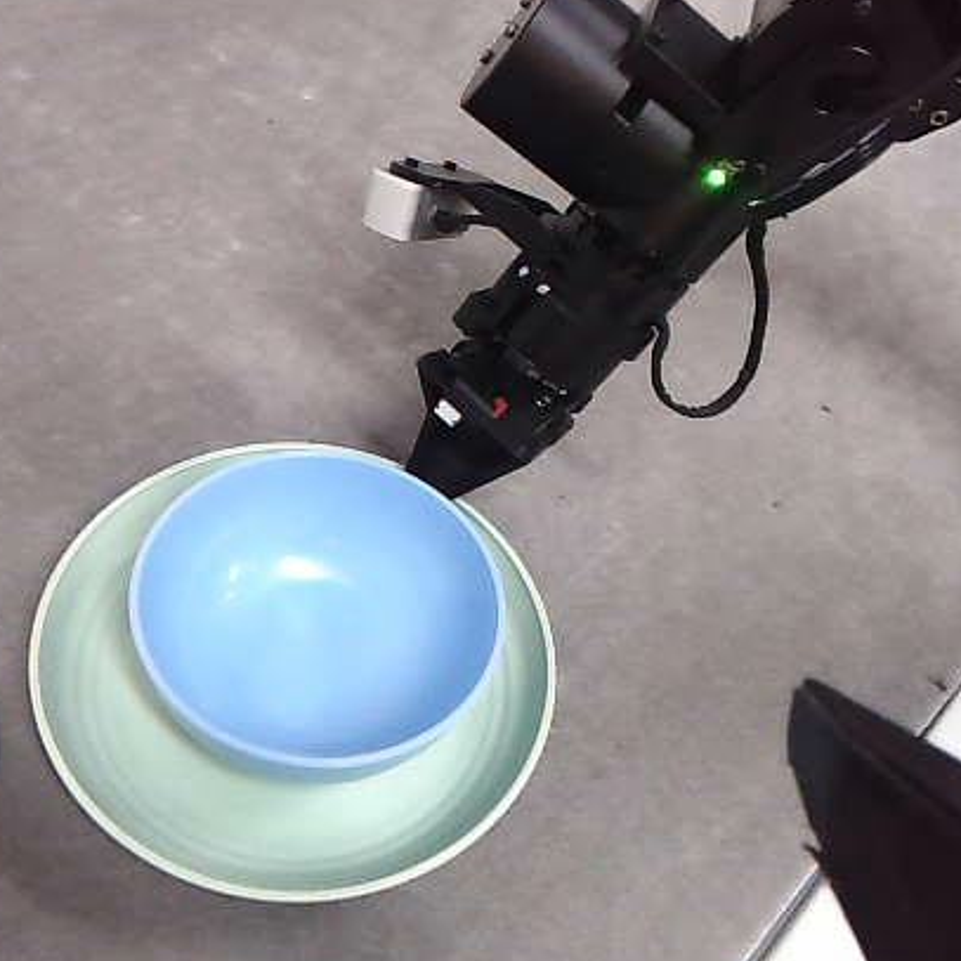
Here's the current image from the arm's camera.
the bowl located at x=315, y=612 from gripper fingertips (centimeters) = 32
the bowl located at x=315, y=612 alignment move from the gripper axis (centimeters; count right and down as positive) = -4, 14
